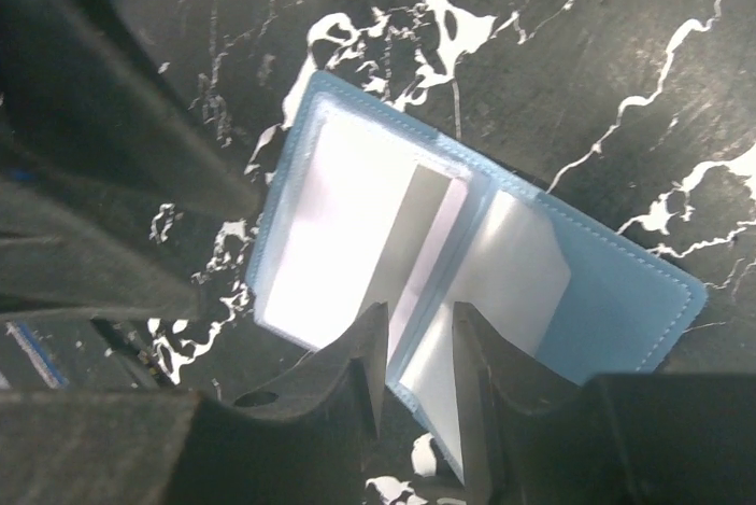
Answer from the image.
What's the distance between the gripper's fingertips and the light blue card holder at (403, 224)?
0.030m
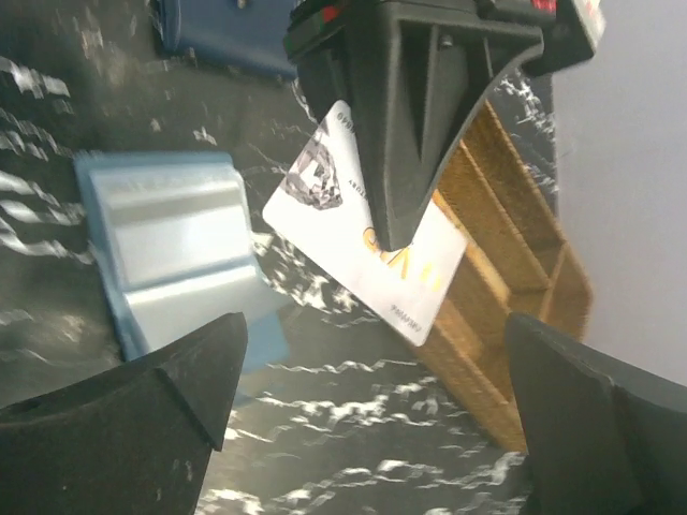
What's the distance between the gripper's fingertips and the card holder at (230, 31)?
0.288m
